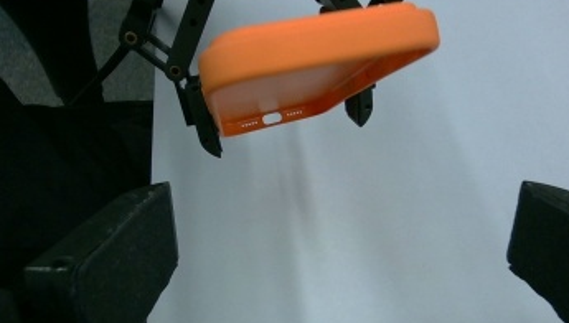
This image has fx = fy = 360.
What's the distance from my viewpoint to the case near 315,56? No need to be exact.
0.10 meters.
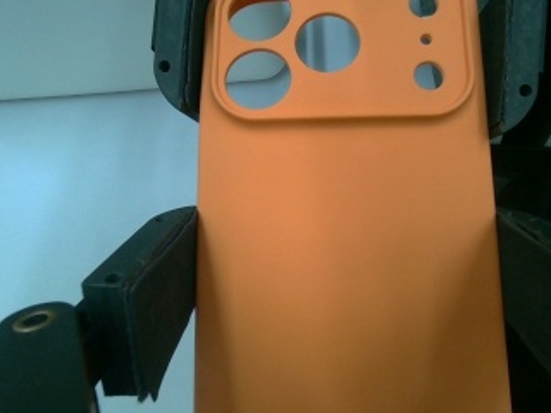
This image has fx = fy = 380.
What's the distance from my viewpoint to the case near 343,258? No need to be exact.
0.08 meters.
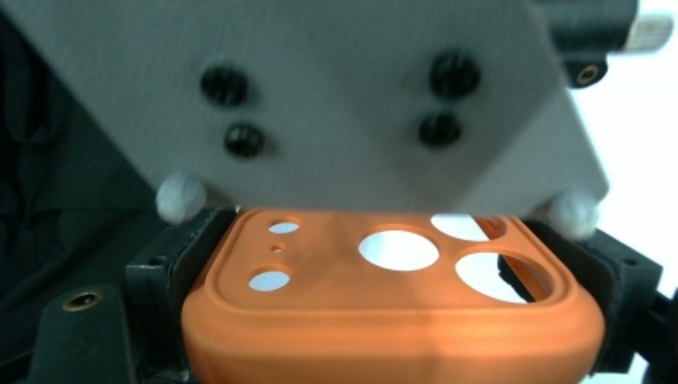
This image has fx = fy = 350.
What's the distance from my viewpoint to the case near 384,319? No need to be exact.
0.06 meters.
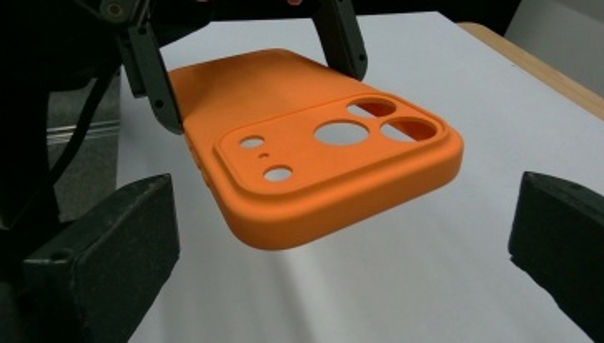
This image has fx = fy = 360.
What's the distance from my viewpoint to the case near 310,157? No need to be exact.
0.10 meters.
